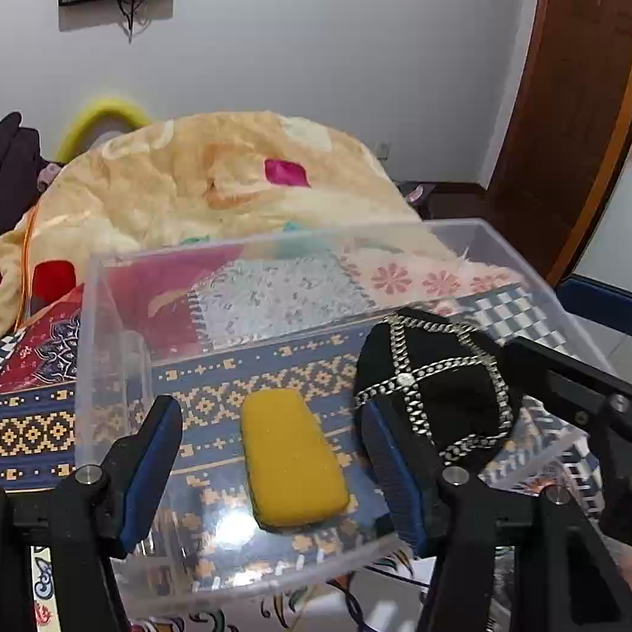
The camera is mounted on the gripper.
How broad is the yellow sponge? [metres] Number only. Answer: 0.037
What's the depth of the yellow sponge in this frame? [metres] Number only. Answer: 0.139
